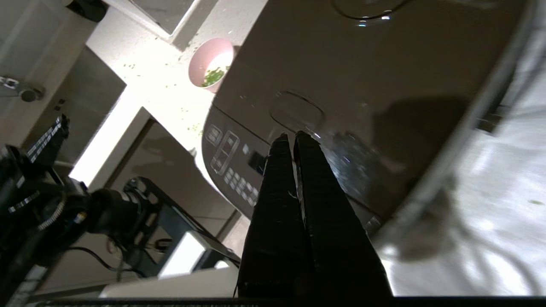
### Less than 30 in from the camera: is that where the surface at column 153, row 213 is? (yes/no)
yes

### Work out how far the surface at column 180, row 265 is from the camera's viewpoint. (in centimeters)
about 48.0 cm

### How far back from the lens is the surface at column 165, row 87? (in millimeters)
about 684 mm

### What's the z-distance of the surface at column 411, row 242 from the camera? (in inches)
about 13.8 in

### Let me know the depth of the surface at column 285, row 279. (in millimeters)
about 68 mm

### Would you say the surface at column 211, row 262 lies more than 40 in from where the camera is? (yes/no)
no

